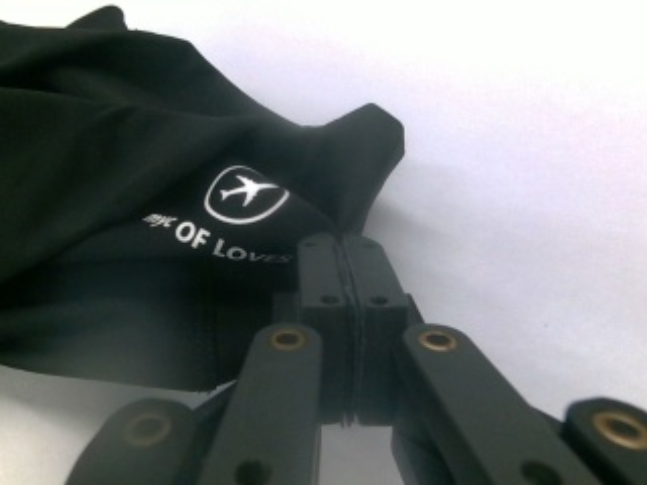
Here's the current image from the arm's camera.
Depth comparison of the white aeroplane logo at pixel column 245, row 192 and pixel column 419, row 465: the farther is the white aeroplane logo at pixel column 245, row 192.
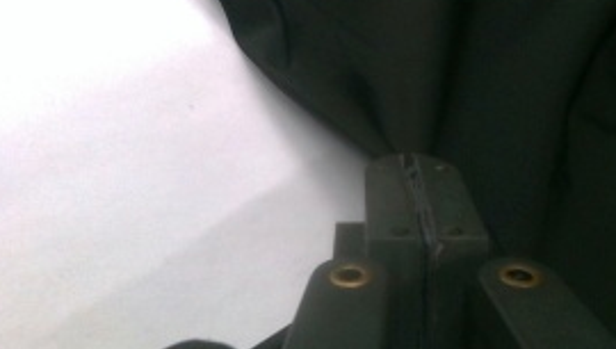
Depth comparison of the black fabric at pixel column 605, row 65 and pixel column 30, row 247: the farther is the black fabric at pixel column 605, row 65.
